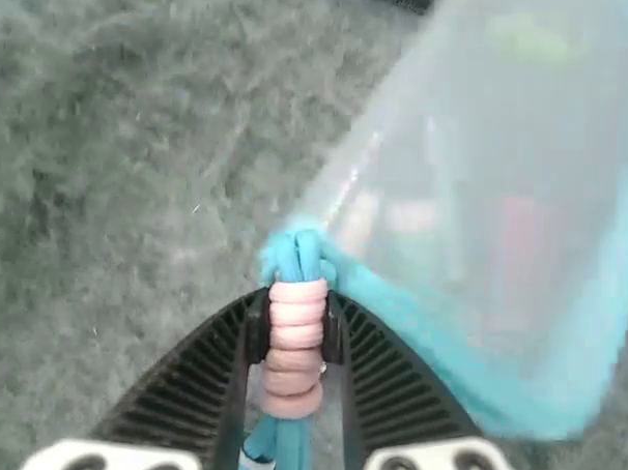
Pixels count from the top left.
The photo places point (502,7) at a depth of twenty-two centimetres.
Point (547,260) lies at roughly twenty-one centimetres from the camera.
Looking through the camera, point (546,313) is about twenty-one centimetres away.
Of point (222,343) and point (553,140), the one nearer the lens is point (222,343).
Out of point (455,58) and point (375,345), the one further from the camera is point (455,58).
